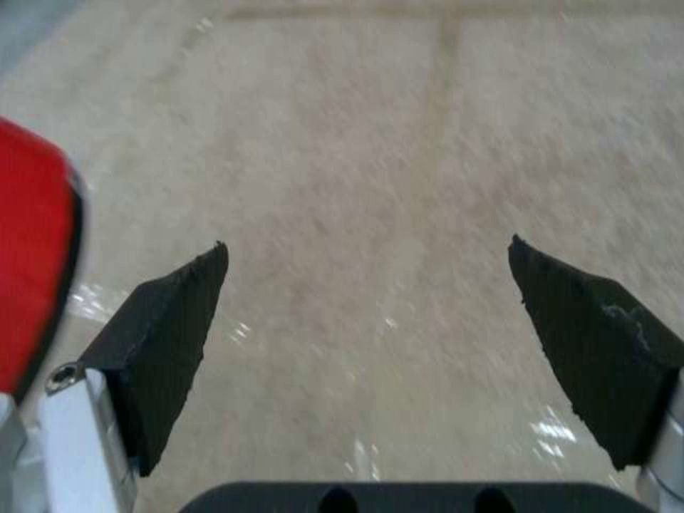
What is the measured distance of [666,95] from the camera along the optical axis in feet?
1.72

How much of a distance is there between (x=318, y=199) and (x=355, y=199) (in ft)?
0.19

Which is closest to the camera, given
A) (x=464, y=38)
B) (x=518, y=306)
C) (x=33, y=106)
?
(x=518, y=306)

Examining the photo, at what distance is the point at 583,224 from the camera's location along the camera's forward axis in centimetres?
44.7

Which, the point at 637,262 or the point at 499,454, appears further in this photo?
the point at 637,262

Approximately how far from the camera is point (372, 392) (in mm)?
395

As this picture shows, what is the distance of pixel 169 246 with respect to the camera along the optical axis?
542mm

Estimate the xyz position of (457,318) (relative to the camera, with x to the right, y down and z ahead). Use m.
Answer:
(0.139, 0.055, 0.418)

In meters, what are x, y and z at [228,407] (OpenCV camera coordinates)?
(-0.135, 0.133, 0.413)

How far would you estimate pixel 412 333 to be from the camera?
0.42 metres

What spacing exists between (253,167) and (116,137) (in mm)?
335

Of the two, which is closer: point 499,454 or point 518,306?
point 499,454

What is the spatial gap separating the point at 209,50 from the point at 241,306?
0.57 meters

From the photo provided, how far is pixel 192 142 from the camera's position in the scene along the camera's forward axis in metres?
0.66

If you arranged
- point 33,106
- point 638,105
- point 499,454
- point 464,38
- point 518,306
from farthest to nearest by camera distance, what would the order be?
1. point 33,106
2. point 464,38
3. point 638,105
4. point 518,306
5. point 499,454

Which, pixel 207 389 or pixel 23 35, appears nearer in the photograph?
pixel 207 389

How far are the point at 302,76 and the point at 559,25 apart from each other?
497 mm

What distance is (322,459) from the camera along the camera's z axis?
14.63 inches

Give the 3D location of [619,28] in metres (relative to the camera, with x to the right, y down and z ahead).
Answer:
(0.495, -0.308, 0.619)

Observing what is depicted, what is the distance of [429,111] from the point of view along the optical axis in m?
0.60

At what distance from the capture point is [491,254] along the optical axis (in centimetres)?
45.1

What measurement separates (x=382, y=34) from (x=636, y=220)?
0.52 m

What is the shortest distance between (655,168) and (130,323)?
622mm
